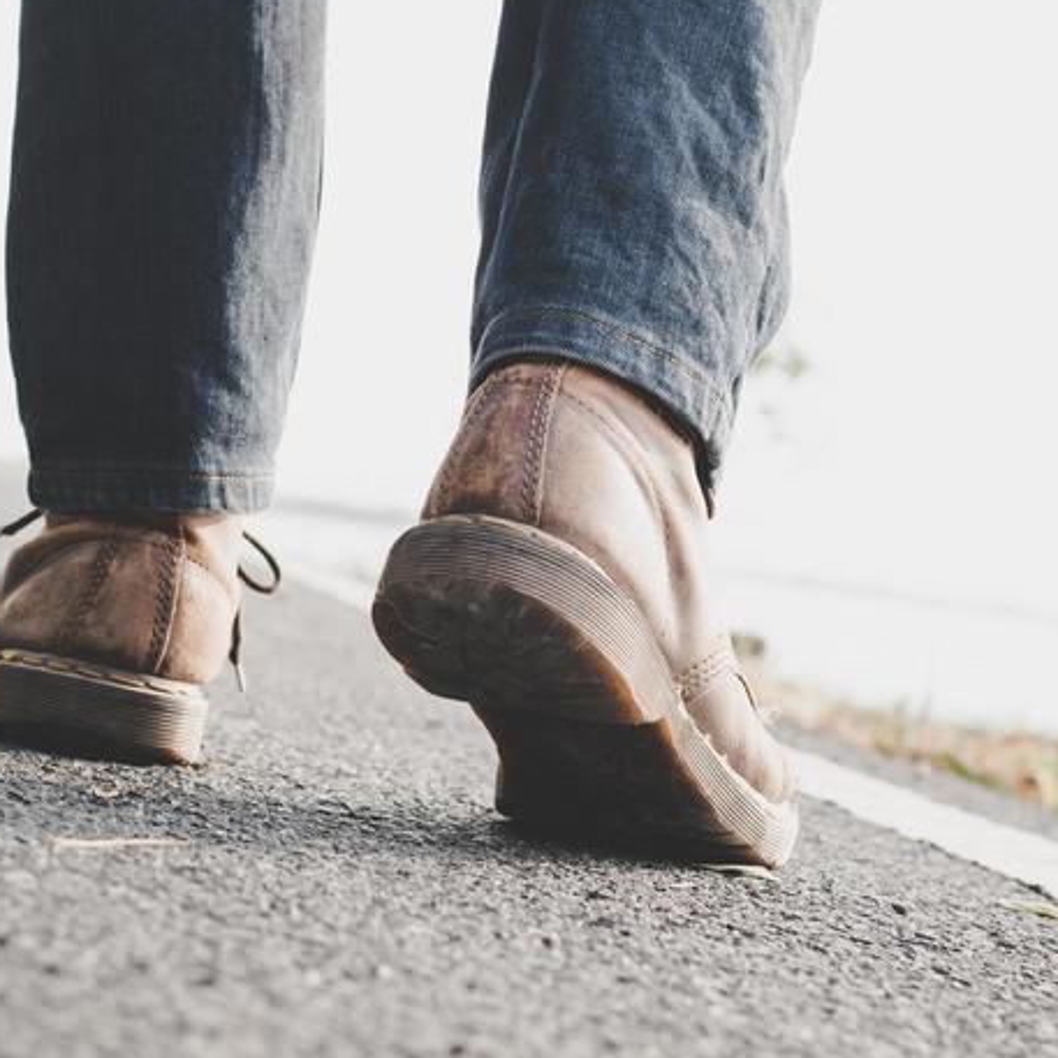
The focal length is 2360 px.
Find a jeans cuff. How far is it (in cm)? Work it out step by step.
Location: (619, 364)
Opposite edges: (494, 318), (730, 424)
Size in the image = √((730 − 494)² + (424 − 318)²) = 259 px
True size ≈ 11.5 cm
Distance = focal length × true size / size in the image = 2360 × 11.5 / 259 = 104.8 cm
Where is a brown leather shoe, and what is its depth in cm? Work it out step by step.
Location: (586, 621)
Opposite edges: (475, 390), (753, 862)
Size in the image = √((753 − 475)² + (862 − 390)²) = 548 px
True size ≈ 23.7 cm
Distance = focal length × true size / size in the image = 2360 × 23.7 / 548 = 102.1 cm
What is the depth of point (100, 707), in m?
1.134
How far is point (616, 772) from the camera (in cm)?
104.9
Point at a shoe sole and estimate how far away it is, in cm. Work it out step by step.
Location: (566, 691)
Opposite edges: (399, 538), (779, 867)
Size in the image = √((779 − 399)² + (867 − 538)²) = 503 px
True size ≈ 21.4 cm
Distance = focal length × true size / size in the image = 2360 × 21.4 / 503 = 100.4 cm
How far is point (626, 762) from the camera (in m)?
1.043
